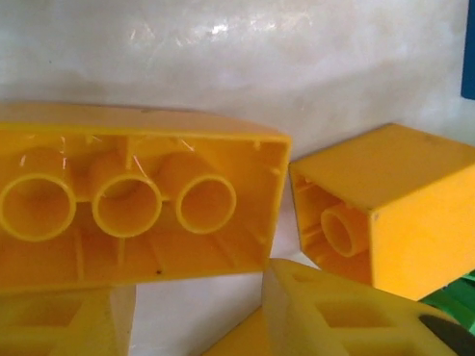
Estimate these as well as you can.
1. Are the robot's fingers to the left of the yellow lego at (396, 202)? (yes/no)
yes
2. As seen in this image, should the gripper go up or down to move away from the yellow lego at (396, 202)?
down
